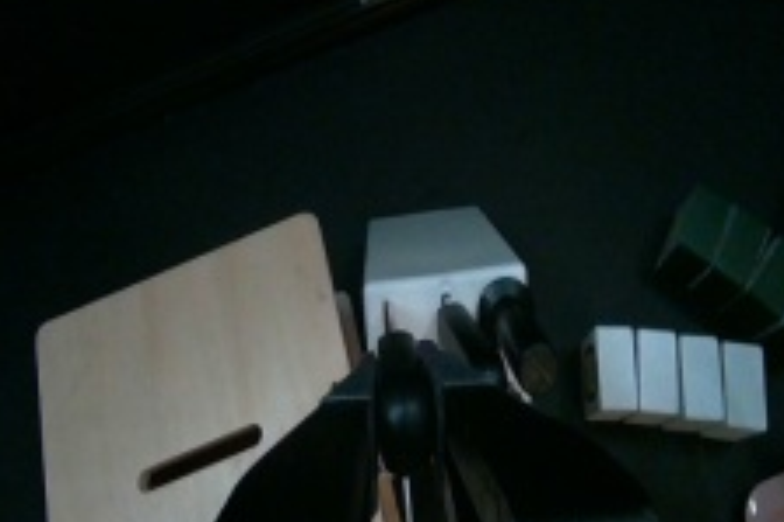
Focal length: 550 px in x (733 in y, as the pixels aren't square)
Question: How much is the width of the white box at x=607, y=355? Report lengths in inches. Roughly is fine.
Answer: roughly 1 inch

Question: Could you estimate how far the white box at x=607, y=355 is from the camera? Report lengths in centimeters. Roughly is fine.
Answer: roughly 32 centimeters

